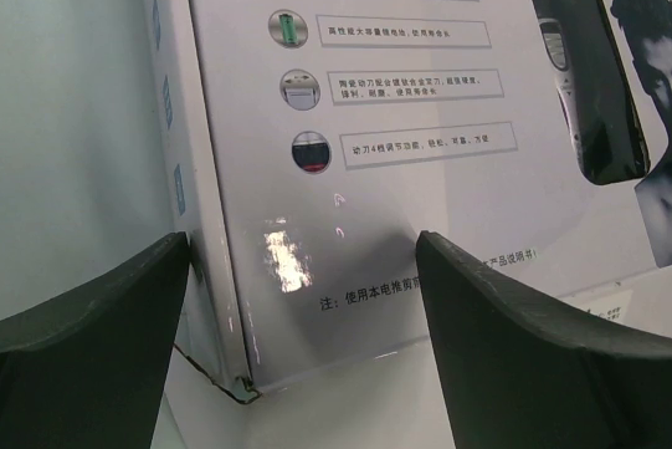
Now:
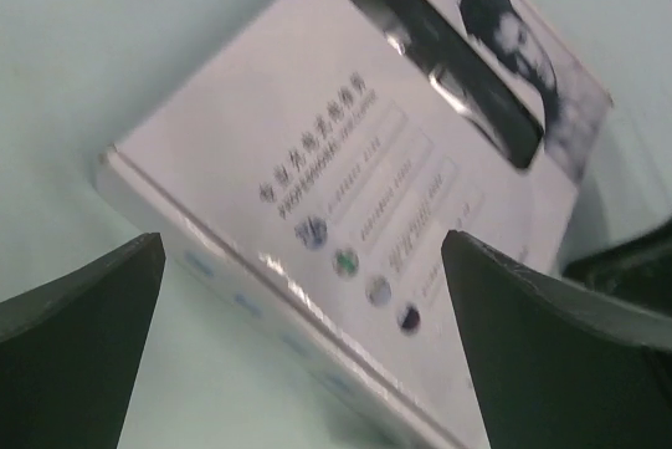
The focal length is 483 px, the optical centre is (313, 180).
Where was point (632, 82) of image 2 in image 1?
out of view
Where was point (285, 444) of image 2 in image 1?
out of view
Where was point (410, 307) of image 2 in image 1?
moved
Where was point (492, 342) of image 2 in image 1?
on the gripper
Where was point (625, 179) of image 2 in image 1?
out of view
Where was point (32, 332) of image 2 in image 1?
on the gripper
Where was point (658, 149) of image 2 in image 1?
out of view
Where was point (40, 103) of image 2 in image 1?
out of view
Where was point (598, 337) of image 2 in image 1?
on the gripper
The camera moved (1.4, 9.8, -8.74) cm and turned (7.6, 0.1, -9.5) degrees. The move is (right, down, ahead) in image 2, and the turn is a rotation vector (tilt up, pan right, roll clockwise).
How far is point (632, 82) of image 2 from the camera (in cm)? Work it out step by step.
In image 1: out of view, so can't triangulate
Depth ~ 45.7 cm
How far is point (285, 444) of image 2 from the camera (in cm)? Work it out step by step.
In image 1: out of view, so can't triangulate
Depth ~ 22.9 cm
